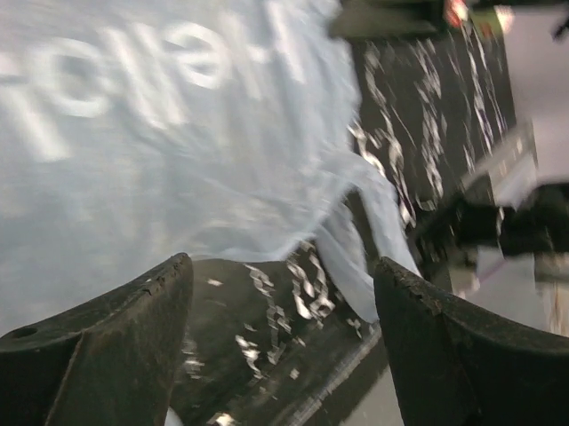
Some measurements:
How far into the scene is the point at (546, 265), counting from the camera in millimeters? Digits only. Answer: 737
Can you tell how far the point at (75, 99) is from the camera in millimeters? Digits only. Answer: 229
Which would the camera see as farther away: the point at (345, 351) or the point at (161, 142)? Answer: point at (345, 351)
